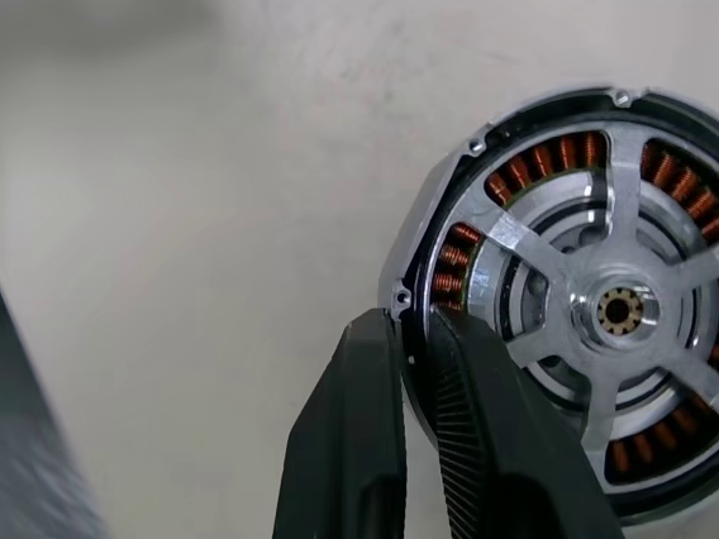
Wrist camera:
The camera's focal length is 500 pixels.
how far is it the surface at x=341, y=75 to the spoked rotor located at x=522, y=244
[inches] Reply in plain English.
The straight-line distance between the surface at x=341, y=75 and the spoked rotor located at x=522, y=244 is 3.8 in.
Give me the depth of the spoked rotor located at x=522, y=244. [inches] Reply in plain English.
Along the camera's viewing axis, the spoked rotor located at x=522, y=244 is 3.8 in out.
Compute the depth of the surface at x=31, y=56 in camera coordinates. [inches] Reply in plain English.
Looking through the camera, the surface at x=31, y=56 is about 5.9 in away.
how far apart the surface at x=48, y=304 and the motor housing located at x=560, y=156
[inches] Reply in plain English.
The segment joining the surface at x=48, y=304 and the motor housing located at x=560, y=156 has a length of 5.4 in.
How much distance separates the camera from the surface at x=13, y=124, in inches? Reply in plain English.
From the lens, the surface at x=13, y=124 is about 5.7 in away.
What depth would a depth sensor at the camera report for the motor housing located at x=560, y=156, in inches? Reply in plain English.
Along the camera's viewing axis, the motor housing located at x=560, y=156 is 4.0 in out.
